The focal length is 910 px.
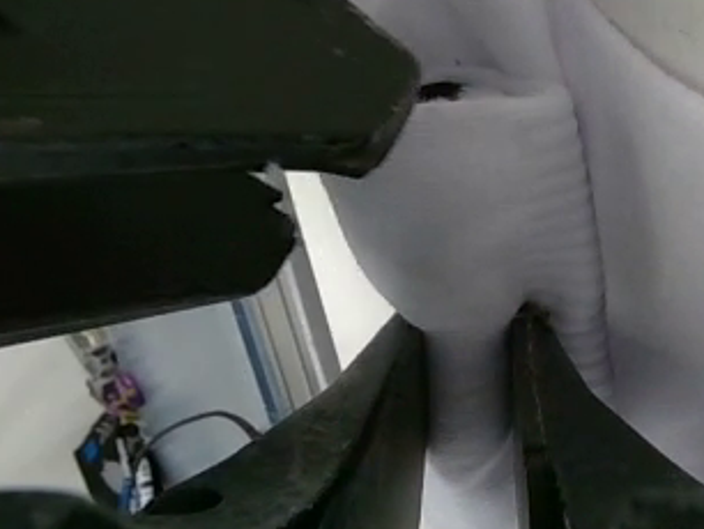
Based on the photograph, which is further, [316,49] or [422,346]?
[422,346]

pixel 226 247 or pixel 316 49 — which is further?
pixel 226 247

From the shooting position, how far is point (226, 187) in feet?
0.408

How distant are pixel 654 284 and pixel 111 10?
9.1 cm

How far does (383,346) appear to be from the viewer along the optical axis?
0.421 feet

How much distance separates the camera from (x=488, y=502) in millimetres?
154

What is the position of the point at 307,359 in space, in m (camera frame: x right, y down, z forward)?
(-0.014, 0.032, 0.314)

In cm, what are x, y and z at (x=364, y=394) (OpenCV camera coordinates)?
(0.2, 1.5, 10.8)

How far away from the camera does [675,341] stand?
13.6 centimetres

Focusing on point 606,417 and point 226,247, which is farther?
point 226,247

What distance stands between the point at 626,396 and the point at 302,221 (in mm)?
134

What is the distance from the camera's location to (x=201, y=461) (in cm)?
62.5

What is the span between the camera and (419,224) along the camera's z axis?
0.428 ft

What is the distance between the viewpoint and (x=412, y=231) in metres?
0.131

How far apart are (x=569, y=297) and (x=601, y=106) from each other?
3.2cm

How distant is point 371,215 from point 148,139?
5.8 cm

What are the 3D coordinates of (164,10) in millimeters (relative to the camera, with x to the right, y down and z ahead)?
(-16, -22, 80)

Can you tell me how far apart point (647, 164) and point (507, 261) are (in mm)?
26

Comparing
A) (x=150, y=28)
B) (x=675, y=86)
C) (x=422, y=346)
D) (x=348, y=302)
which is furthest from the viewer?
(x=348, y=302)

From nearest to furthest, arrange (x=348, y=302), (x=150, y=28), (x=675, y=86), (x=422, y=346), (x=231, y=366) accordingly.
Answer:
(x=150, y=28)
(x=675, y=86)
(x=422, y=346)
(x=348, y=302)
(x=231, y=366)

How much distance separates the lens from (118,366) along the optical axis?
791 mm

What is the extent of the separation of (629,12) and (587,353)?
0.058 metres

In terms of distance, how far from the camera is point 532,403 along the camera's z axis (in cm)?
10.2
